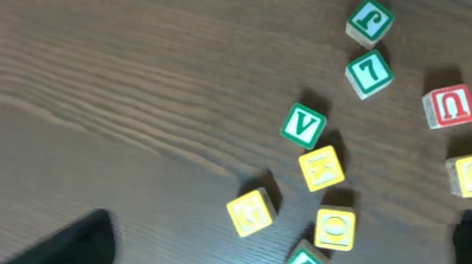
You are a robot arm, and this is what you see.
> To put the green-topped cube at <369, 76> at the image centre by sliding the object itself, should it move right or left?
Left.
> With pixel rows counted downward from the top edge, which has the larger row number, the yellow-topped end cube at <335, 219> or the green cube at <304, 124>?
The yellow-topped end cube.
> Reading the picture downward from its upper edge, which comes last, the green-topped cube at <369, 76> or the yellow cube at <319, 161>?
The yellow cube.
